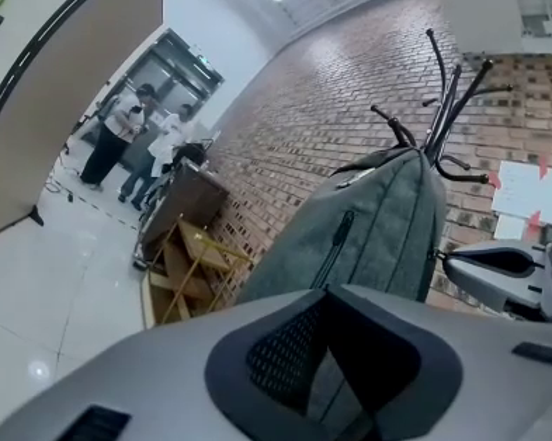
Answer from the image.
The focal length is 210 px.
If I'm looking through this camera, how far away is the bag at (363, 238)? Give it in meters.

I'd estimate 0.221 m.

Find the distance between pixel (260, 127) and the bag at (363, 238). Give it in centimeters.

approx 234.7 cm

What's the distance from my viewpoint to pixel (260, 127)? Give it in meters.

2.285 m.

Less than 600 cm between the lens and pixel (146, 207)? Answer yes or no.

Yes

